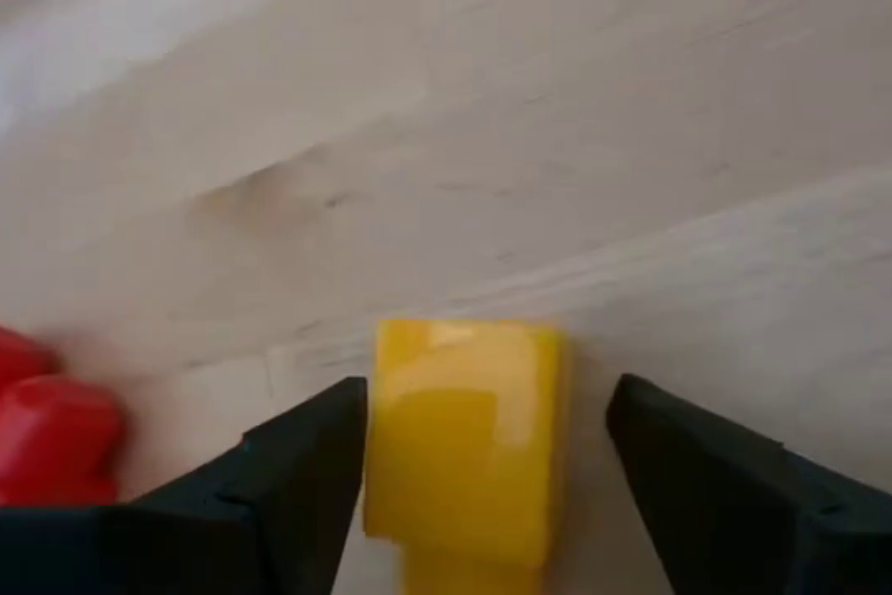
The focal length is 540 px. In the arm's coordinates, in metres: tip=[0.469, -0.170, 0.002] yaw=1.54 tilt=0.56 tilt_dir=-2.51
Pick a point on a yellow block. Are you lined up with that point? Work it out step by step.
Yellow block: pixel (465, 427)
Spot straight below the gripper: (500, 393)
Error right in the picture ≈ -0.001 m
Error up in the picture ≈ -0.004 m
Picture right, in the arm's axes = (cos(yaw), sin(yaw)) = (cos(1.54), sin(1.54)) = (0.031, 1.000)
Picture up, in the arm's axes = (-sin(yaw), cos(yaw)) = (-1.000, 0.031)
Move = error right × picture right + error up × picture up = -0.001 × (0.031, 1.000) + (-0.004) × (-1.000, 0.031) = (0.004, -0.001) m
Goal = tip + move = (0.469, -0.170) + (0.004, -0.001) = (0.473, -0.171) m
Distance to move = √(0.004² + (-0.001)²) = 0.004 m
Lined up (within 0.02 m)? 0.004 < 0.02, so yes
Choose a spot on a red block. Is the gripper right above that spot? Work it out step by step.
Red block: pixel (5, 422)
Spot straight below the gripper: (500, 393)
Error right in the picture ≈ -0.114 m
Error up in the picture ≈ -0.009 m
Picture right, in the arm's axes = (cos(yaw), sin(yaw)) = (cos(1.54), sin(1.54)) = (0.031, 1.000)
Picture up, in the arm's axes = (-sin(yaw), cos(yaw)) = (-1.000, 0.031)
Move = error right × picture right + error up × picture up = -0.114 × (0.031, 1.000) + (-0.009) × (-1.000, 0.031) = (0.005, -0.114) m
Goal = tip + move = (0.469, -0.170) + (0.005, -0.114) = (0.474, -0.284) m
Distance to move = √(0.005² + (-0.114)²) = 0.114 m
Lined up (within 0.02 m)? 0.114 ≥ 0.02, so no
